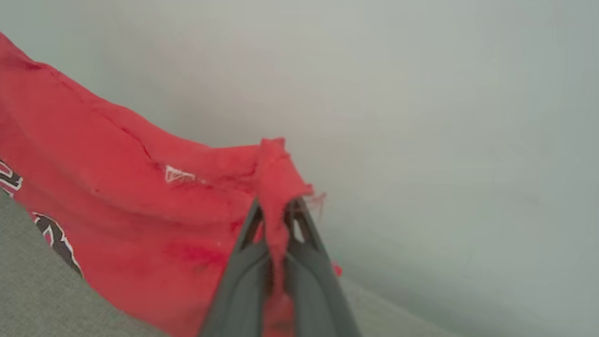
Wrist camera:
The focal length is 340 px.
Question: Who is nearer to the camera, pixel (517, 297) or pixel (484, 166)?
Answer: pixel (484, 166)

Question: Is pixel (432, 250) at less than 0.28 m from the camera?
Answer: No

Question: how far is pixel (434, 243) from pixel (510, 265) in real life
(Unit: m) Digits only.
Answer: 0.076

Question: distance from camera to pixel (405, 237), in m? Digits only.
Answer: 0.384

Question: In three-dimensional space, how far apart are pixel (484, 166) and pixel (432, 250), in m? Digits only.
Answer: 0.119

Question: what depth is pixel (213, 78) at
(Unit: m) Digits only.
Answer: 0.354

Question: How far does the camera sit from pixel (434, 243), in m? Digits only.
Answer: 0.374

